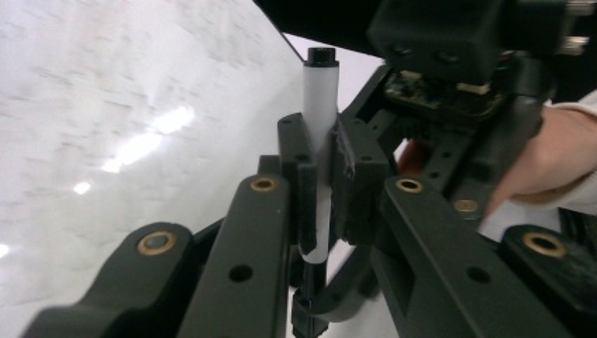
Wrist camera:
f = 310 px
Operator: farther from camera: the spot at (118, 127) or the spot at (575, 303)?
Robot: the spot at (118, 127)
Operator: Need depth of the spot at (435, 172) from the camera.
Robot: 11.8 cm
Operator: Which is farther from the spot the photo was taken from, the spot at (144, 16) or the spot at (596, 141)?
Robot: the spot at (144, 16)
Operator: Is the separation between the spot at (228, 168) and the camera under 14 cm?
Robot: no
